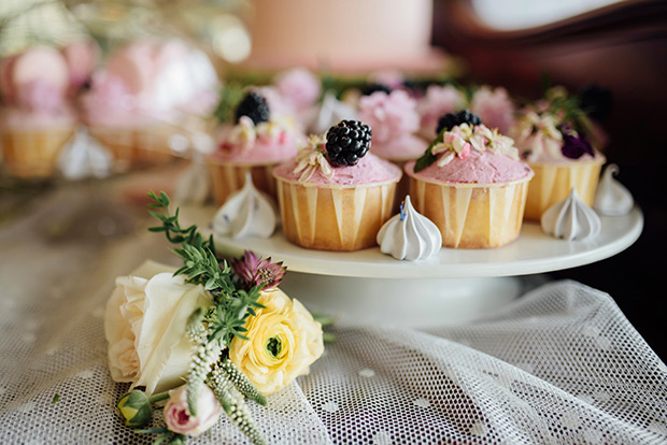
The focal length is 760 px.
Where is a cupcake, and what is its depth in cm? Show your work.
Location: (470, 184)
Edge pixels: (448, 114), (492, 246)
Span in pixels = sqrt((492 - 448)^2 + (246 - 114)^2) = 139 px
Physical span ≈ 7.6 cm
Distance from the camera = focal length * physical span / span in pixels = 760 * 7.6 / 139 = 41.6 cm
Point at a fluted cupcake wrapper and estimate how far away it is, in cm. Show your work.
Location: (472, 211)
Edge pixels: (414, 203), (522, 217)
Span in pixels = sqrt((522 - 414)^2 + (217 - 203)^2) = 109 px
Physical span ≈ 5.9 cm
Distance from the camera = focal length * physical span / span in pixels = 760 * 5.9 / 109 = 41.1 cm
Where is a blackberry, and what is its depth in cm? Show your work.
Location: (348, 142)
Edge pixels: (331, 163), (364, 124)
Span in pixels = sqrt((364 - 331)^2 + (163 - 124)^2) = 51 px
Physical span ≈ 2.7 cm
Distance from the camera = focal length * physical span / span in pixels = 760 * 2.7 / 51 = 40.2 cm
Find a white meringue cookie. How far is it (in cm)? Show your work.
Location: (246, 214)
Edge pixels: (213, 228), (272, 202)
Span in pixels = sqrt((272 - 213)^2 + (228 - 202)^2) = 64 px
Physical span ≈ 3.8 cm
Distance from the camera = focal length * physical span / span in pixels = 760 * 3.8 / 64 = 45.1 cm
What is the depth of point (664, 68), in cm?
46.5
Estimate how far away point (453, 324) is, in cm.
45.0
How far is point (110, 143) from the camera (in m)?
0.594
